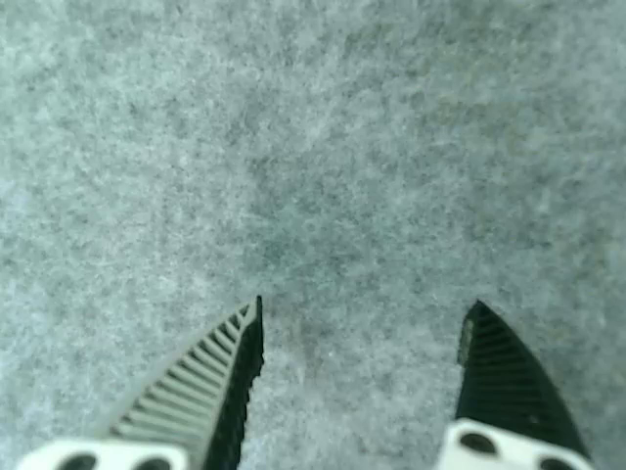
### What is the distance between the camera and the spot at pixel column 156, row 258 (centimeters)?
Around 15 cm

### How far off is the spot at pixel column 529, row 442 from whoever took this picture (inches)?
Around 3 in

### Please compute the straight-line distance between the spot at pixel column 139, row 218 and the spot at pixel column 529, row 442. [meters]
Around 0.13 m

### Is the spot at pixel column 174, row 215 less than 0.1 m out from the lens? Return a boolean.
False

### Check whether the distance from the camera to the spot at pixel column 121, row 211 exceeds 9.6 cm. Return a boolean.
True

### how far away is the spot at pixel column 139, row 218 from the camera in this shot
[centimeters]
Around 15 cm

